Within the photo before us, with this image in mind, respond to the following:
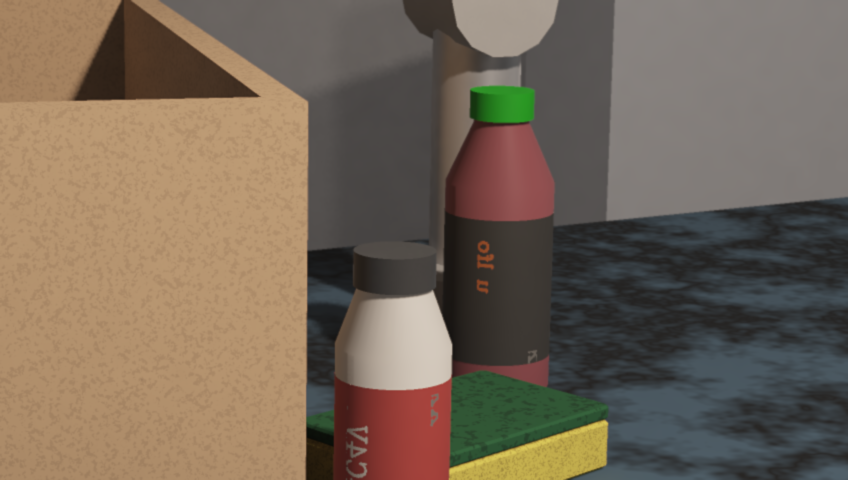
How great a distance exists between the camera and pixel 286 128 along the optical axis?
70.3 cm

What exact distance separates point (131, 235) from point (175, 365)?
0.049 m

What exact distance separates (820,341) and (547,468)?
0.289 metres

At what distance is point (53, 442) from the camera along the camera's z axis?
0.705m

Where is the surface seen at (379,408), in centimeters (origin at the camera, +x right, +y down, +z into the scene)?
(-1.6, 6.0, 72.6)

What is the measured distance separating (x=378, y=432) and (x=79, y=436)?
0.105m

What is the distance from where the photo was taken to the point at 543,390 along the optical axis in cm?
86.8

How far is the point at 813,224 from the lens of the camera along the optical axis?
53.68 inches

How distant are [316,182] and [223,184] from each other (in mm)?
3256

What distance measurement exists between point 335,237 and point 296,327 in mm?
3234

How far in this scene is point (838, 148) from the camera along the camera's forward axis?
244.5cm

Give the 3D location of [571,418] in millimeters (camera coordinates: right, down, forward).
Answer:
(60, 73, 832)

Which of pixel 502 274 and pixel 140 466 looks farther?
pixel 502 274

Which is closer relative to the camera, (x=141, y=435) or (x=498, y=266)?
(x=141, y=435)

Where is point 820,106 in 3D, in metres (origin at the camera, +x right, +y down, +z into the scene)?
(0.469, -0.158, 2.418)

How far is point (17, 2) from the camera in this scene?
105.0 centimetres

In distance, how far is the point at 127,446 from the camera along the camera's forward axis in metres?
0.712

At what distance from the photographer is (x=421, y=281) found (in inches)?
28.59

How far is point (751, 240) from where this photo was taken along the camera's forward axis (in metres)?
1.310

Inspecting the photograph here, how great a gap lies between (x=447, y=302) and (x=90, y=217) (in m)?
0.299

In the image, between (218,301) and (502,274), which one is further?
(502,274)
